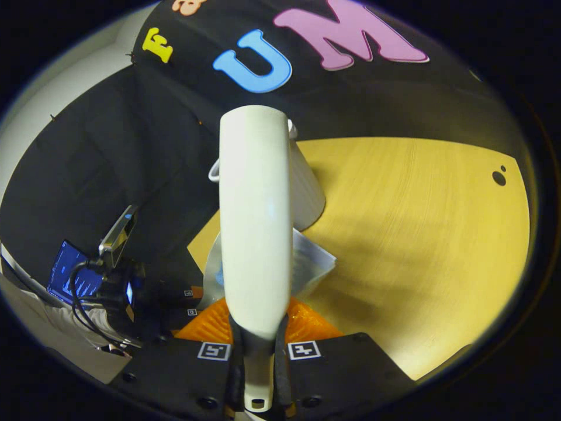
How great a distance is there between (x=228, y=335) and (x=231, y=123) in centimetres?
13.0

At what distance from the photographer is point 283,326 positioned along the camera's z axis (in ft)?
0.285

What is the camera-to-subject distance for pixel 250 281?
87mm

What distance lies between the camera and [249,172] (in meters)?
0.088

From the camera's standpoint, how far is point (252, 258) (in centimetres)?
8.6

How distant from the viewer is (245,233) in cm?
8.7

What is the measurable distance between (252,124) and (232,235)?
0.067 meters

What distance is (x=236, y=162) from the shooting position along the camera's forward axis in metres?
0.089

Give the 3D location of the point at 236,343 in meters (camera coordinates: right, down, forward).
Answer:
(-0.019, 0.074, 0.068)

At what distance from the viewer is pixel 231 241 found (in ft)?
0.292

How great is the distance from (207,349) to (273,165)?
10.3 cm

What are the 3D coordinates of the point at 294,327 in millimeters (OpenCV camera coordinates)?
(11, 77, 90)

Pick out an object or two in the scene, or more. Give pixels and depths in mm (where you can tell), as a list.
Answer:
- white broom (255, 216): 87 mm
- lit screen (63, 273)

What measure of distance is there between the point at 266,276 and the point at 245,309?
2.6 centimetres

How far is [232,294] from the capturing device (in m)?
0.090
